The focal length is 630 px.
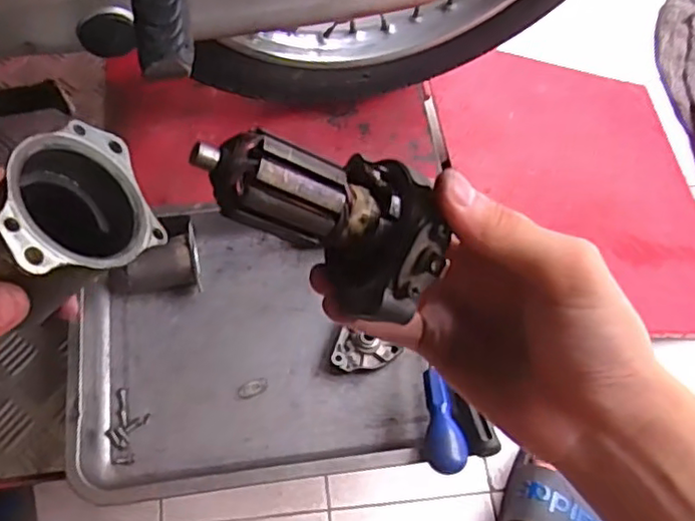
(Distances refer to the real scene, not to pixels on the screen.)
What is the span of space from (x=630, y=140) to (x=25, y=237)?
898 mm

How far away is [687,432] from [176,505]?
0.641m

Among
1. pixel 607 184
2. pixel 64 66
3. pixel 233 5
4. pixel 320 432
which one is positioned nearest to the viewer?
pixel 233 5

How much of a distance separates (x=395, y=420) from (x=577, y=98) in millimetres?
564

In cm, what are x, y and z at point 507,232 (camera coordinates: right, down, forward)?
(5.5, -1.0, 22.3)

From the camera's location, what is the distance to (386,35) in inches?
27.34

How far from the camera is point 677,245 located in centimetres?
89.2

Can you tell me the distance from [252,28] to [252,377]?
328mm

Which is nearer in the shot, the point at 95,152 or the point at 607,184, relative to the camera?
the point at 95,152

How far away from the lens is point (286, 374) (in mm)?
629

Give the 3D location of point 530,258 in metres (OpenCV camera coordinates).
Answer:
(0.062, -0.001, 0.223)

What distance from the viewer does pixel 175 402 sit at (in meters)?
0.607

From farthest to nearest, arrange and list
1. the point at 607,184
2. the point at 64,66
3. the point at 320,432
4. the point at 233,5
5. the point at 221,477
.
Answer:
the point at 607,184
the point at 64,66
the point at 320,432
the point at 221,477
the point at 233,5

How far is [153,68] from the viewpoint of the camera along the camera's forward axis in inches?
11.96

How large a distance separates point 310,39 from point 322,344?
32.1 cm

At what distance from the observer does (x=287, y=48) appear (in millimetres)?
651

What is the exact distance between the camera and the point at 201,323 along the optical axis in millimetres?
649

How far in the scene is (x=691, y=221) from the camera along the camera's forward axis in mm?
948

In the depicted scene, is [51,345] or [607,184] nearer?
[51,345]

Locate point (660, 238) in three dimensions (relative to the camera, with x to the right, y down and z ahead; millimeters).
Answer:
(415, -29, 878)

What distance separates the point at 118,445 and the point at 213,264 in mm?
209

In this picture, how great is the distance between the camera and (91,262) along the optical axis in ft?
0.709

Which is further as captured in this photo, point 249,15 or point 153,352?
point 153,352
